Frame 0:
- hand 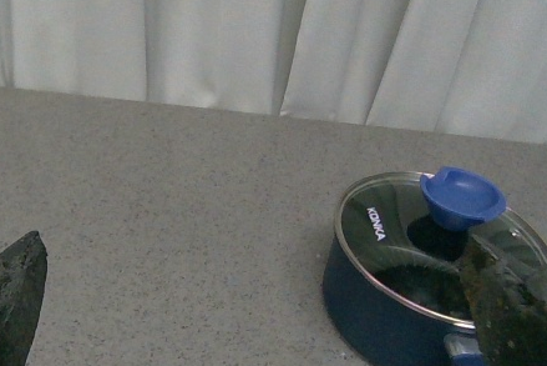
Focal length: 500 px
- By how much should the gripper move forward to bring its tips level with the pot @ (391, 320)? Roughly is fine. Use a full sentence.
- In the gripper's forward direction, the gap from the tips to the pot @ (391, 320) measures 0.17 m.
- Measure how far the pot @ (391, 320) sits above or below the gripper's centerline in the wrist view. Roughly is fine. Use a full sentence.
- To bring the jaws onto the pot @ (391, 320) vertically in the wrist view, the gripper should travel 0.21 m down.
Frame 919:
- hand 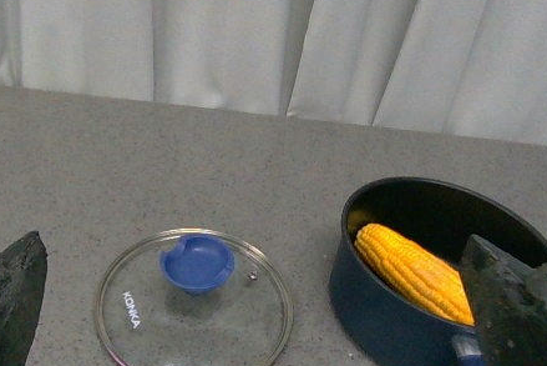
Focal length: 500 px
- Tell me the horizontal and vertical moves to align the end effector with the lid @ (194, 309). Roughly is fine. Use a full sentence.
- Getting the TCP in line with the lid @ (194, 309) takes 0.02 m left and 0.26 m down.
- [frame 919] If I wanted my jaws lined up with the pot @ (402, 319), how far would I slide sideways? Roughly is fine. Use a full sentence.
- The lateral shift required before the jaws line up with the pot @ (402, 319) is 0.13 m right.
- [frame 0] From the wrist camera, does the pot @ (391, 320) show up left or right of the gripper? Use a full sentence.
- Compared with the jaws, the pot @ (391, 320) is off to the right.
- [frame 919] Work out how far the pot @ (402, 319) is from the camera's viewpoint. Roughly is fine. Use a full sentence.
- The camera sees the pot @ (402, 319) at a depth of 0.35 m.
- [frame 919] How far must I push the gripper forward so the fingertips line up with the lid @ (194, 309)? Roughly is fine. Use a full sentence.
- Looking down the gripper's axis, the fingertips are behind the lid @ (194, 309) by 0.23 m.
